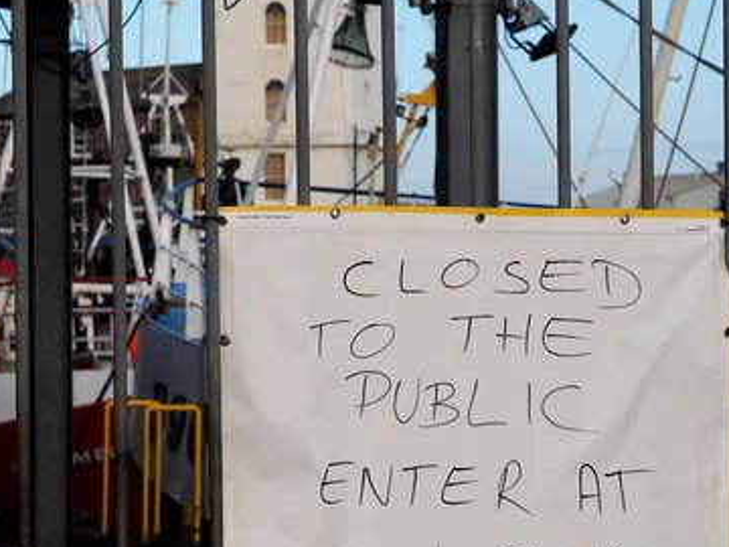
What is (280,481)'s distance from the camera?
4190mm

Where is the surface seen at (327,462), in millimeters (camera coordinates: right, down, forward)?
(-97, 489, 4206)

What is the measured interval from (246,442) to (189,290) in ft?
44.1

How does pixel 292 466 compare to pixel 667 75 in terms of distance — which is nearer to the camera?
pixel 292 466

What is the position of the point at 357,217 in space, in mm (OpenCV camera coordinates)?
(-18, -144, 4225)

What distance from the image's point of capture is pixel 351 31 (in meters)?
21.1

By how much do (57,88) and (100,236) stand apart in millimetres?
30898

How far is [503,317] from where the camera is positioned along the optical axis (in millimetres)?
4298

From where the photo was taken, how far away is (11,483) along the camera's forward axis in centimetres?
1947

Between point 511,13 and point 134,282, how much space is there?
18.1 m

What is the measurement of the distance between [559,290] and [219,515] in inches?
42.2

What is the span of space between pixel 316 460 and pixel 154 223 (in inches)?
642

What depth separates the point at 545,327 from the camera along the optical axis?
4320 mm

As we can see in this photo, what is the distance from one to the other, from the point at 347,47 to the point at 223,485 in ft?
48.2

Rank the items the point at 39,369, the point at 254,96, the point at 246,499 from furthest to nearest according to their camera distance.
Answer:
1. the point at 254,96
2. the point at 39,369
3. the point at 246,499

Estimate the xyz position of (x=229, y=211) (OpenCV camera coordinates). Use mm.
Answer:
(-342, -157, 4139)

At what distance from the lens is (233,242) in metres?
4.19

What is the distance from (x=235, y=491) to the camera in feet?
13.7

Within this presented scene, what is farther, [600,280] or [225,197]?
[225,197]

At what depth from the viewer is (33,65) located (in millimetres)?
11714

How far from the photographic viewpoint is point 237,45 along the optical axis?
5839cm

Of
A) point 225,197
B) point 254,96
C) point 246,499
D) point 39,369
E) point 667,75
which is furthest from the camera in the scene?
point 254,96

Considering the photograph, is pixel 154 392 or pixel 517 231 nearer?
pixel 517 231
